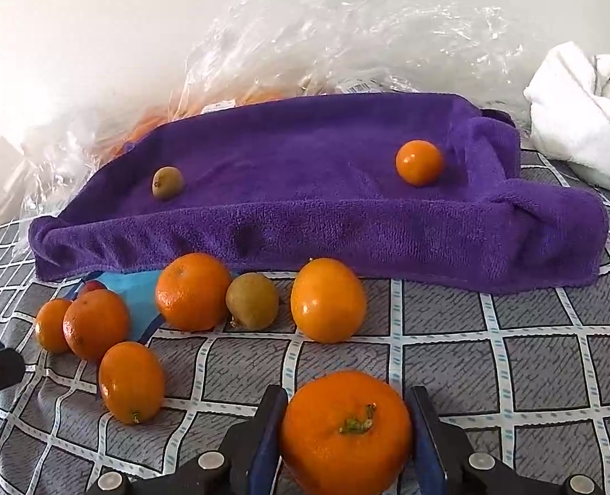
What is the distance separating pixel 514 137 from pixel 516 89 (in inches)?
8.02

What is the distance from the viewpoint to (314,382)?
98 millimetres

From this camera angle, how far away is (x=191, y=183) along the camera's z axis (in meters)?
0.29

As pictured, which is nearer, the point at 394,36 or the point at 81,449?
the point at 81,449

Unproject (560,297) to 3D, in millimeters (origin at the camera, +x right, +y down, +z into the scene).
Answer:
(123, 19, 133)

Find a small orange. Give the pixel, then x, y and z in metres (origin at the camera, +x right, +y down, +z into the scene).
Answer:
(419, 161), at (0.070, -0.056, 0.207)

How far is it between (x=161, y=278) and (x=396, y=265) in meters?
0.11

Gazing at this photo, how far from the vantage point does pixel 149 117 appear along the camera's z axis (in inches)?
16.76

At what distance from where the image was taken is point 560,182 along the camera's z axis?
0.20 m

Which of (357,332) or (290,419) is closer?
(290,419)

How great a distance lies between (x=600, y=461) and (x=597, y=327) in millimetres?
64

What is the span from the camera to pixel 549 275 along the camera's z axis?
13.7 cm

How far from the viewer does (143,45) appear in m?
0.44

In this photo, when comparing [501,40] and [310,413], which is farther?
[501,40]

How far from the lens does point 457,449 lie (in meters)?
0.07

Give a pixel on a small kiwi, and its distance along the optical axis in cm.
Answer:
(168, 182), 26.3 cm

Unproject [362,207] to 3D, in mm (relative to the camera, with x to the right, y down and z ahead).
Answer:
(25, -18, 154)

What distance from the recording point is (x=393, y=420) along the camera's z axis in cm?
8.4

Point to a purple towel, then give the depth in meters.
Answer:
[317,206], 0.159 meters

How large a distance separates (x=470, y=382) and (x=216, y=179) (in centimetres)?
24.2

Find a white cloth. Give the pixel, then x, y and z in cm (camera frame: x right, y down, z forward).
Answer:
[596, 112], at (21.0, -11.6, 17.7)
